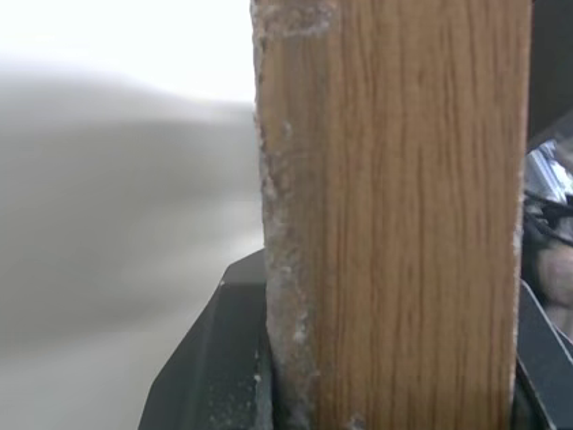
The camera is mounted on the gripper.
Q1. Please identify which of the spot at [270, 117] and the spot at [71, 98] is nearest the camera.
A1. spot at [270, 117]

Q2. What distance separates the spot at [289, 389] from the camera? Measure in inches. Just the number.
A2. 2.5

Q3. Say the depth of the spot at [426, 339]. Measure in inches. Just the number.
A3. 2.4

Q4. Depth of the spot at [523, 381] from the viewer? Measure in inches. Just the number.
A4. 2.5

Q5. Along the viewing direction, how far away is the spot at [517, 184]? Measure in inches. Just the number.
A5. 2.4

